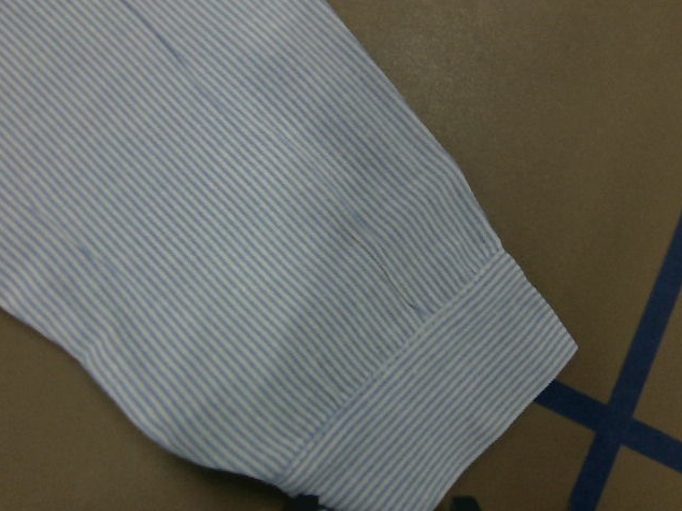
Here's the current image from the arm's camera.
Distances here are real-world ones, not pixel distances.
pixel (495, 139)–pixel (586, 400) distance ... 10 centimeters
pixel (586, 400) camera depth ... 17 centimeters
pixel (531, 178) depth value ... 18 centimeters
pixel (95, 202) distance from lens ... 16 centimeters
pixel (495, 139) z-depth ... 18 centimeters
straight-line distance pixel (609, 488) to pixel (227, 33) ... 20 centimeters
